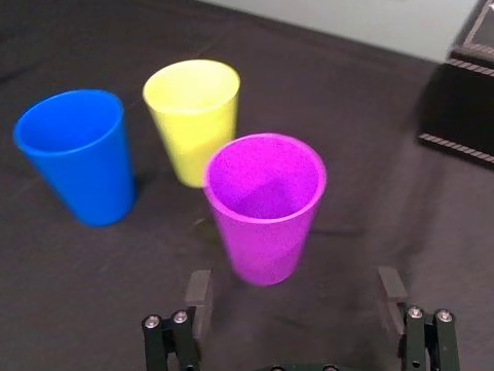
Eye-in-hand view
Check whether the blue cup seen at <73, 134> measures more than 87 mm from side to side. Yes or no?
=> no
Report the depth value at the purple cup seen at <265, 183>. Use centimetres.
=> ~26.1 cm
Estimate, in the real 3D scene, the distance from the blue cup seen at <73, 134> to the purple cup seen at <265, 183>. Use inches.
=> ~5.6 in
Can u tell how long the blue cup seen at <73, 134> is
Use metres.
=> ~0.091 m
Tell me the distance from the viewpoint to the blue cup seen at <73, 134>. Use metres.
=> ~0.285 m
